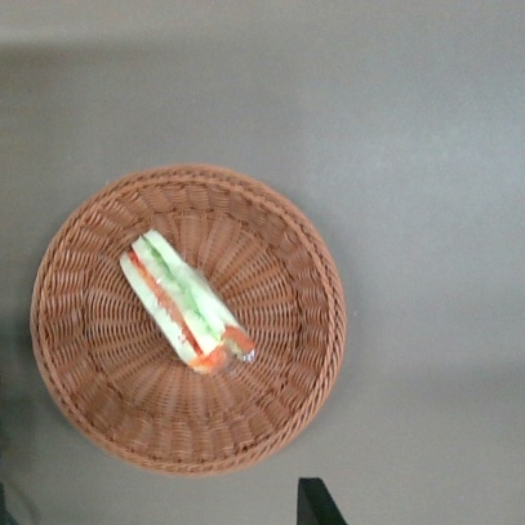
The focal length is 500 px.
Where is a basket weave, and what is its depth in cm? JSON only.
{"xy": [111, 370], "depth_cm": 51.6}
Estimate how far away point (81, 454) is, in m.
0.545
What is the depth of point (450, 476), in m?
0.539
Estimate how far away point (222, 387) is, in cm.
51.7
